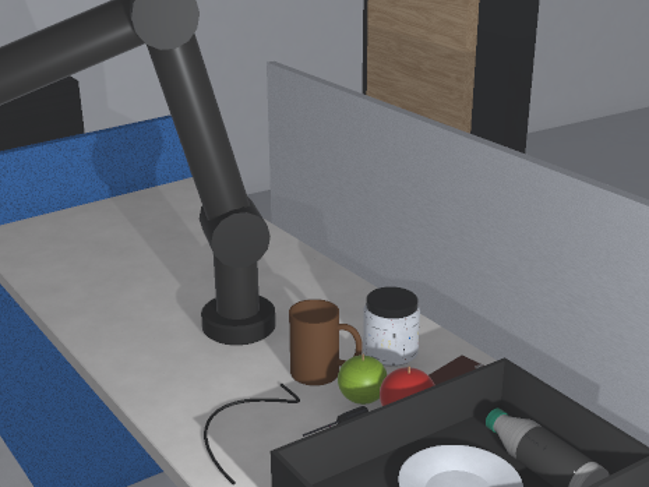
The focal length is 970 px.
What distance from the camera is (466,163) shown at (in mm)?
1762

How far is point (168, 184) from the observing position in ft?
7.076

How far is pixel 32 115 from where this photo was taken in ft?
8.683

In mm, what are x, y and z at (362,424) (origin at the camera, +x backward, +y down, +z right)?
(-1235, 230, 48)

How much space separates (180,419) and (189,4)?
568 mm

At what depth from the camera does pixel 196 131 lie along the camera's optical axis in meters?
1.392

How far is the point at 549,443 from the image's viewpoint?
3.992 ft

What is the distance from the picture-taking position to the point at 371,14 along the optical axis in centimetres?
288.9

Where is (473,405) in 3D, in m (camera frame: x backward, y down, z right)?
(-1.349, 0.223, 0.205)

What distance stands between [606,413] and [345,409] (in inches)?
20.07

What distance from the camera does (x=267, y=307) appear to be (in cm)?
157.3

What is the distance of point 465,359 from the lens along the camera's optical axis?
1445 mm

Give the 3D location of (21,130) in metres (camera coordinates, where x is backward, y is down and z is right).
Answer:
(-2.642, -0.312, -0.833)

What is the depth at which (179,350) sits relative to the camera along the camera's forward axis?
1.518m
